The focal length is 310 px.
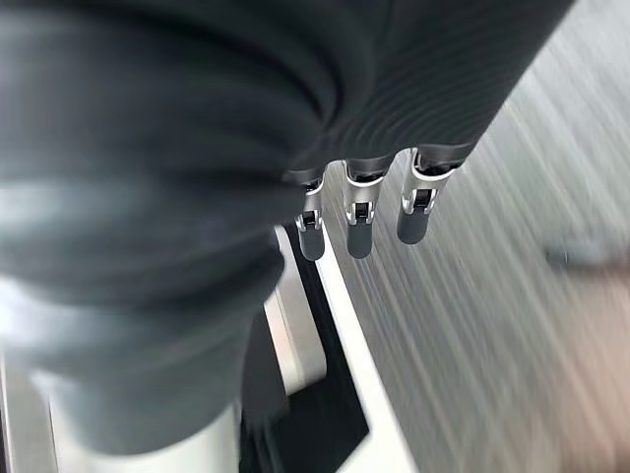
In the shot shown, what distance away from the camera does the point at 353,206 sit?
15.8 cm

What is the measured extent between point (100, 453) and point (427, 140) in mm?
122

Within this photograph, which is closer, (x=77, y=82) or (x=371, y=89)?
(x=77, y=82)

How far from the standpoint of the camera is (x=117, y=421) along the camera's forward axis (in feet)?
0.243

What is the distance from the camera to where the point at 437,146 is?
9.9cm

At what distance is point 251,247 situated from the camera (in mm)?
70

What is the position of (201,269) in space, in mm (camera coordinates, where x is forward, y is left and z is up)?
(63, 20, -4)

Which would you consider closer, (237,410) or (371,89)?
(371,89)

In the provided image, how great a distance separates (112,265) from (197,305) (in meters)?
0.018

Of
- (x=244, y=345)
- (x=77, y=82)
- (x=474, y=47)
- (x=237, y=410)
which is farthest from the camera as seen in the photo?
(x=237, y=410)

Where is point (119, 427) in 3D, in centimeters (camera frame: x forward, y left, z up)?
(7.5, 4.4, -4.2)

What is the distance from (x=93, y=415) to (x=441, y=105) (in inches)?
4.39

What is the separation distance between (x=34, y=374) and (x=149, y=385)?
2.4cm

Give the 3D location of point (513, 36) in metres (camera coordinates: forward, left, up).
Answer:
(0.062, -0.043, 0.043)

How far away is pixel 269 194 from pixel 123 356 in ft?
0.142

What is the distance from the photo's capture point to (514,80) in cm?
7.6

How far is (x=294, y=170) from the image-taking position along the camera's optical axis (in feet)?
0.303

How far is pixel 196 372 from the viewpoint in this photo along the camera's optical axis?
0.075 metres

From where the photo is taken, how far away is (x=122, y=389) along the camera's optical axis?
0.068m

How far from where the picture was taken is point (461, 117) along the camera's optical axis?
0.083 m

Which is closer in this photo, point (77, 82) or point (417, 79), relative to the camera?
point (77, 82)

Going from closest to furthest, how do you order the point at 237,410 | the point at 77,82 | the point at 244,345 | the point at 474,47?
the point at 77,82 < the point at 474,47 < the point at 244,345 < the point at 237,410

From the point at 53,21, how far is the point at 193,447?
0.357 ft
